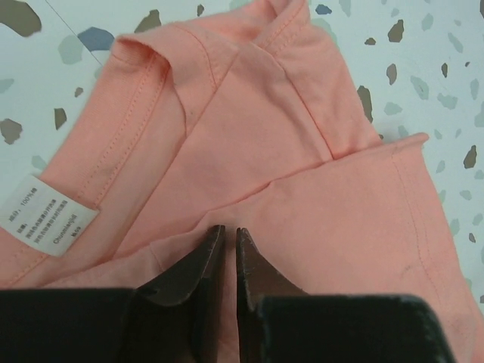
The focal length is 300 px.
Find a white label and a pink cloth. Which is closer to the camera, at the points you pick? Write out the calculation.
White label: pixel (38, 215), depth ~ 13.3 cm
Pink cloth: pixel (224, 119), depth ~ 15.4 cm
Depths: 13.3 < 15.4
Closer to the camera: white label
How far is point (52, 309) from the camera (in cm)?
3.1
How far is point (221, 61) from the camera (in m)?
0.150
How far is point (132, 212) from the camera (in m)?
0.146
